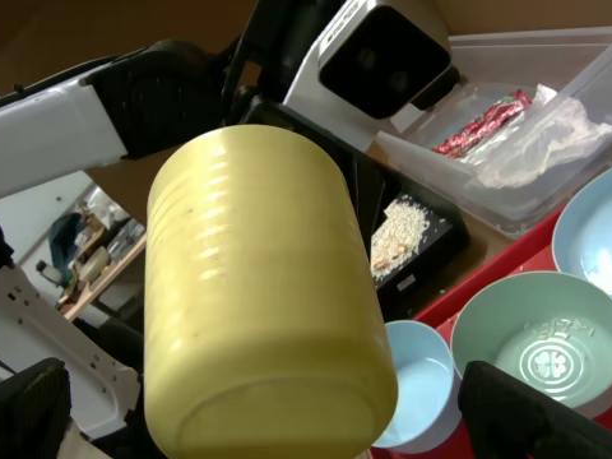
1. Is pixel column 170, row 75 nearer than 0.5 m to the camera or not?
Yep
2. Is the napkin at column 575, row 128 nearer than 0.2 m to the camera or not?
Nope
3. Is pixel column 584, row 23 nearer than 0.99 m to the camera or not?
Yep
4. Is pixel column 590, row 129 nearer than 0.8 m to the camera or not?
Yep
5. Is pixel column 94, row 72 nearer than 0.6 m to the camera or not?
Yep
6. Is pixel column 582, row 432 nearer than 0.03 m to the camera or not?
Nope
